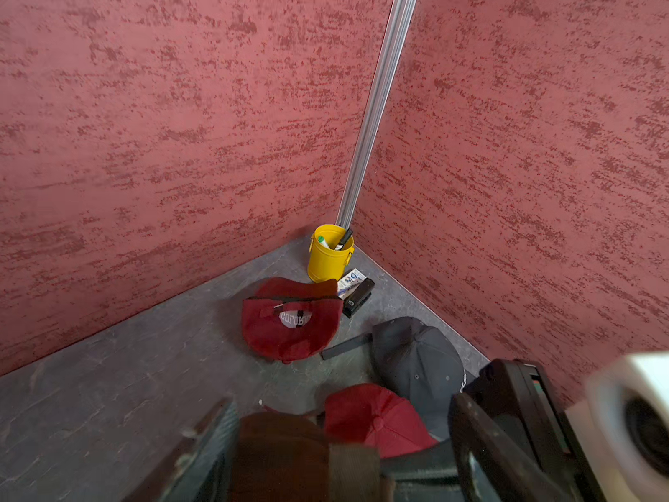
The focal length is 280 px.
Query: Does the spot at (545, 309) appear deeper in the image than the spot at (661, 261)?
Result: yes
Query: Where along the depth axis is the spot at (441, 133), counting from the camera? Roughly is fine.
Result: 63 centimetres from the camera.
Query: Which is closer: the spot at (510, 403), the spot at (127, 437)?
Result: The spot at (510, 403) is closer.
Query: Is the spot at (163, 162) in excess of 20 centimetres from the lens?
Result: yes
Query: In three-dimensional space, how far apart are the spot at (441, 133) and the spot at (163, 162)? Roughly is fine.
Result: It's about 55 centimetres.
